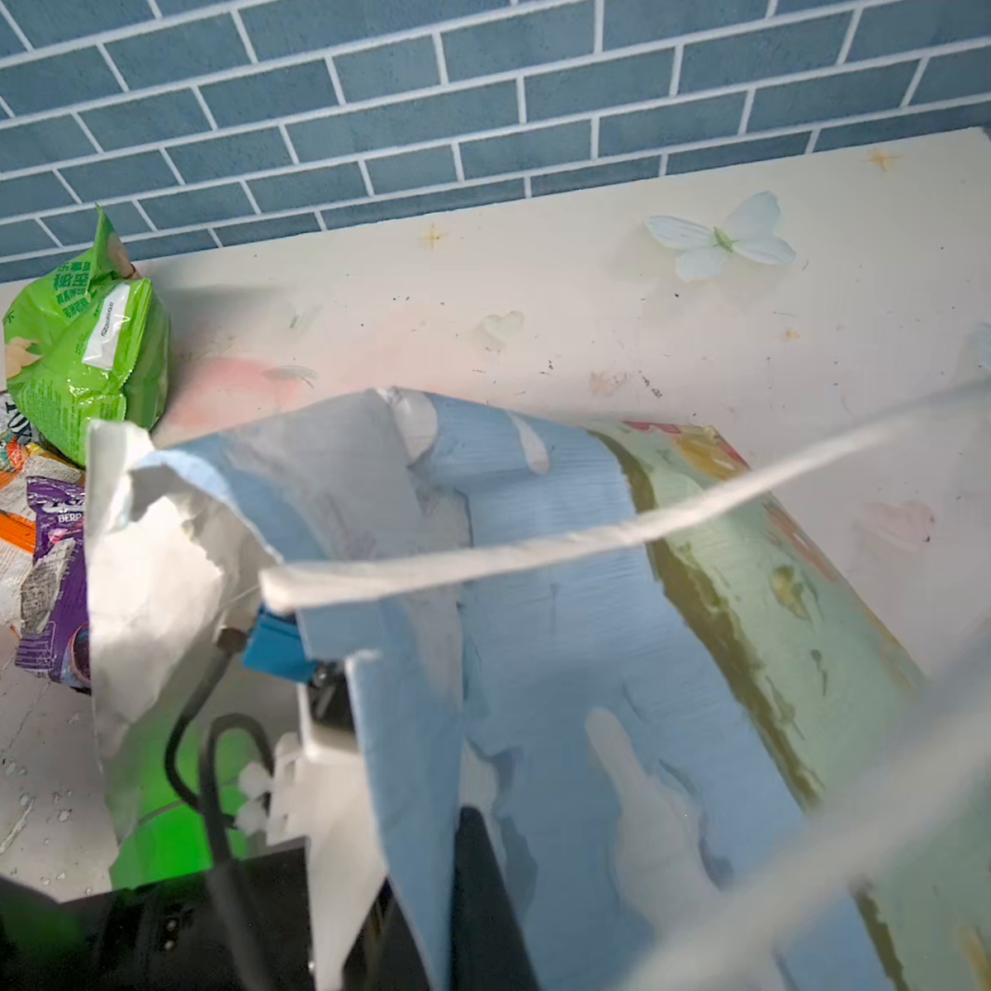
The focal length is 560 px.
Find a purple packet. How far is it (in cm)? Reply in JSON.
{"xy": [52, 651], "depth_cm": 34.6}
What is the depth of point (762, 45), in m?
0.442
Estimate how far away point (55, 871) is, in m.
0.337
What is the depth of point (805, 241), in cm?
44.4
